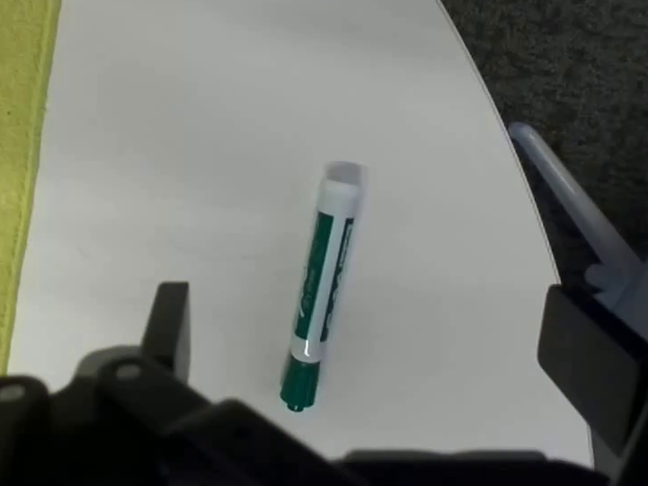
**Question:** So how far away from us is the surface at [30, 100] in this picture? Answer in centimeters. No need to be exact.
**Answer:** 28

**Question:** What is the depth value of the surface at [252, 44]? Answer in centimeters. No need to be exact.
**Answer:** 30

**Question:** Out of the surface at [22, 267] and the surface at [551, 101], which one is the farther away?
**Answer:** surface at [551, 101]

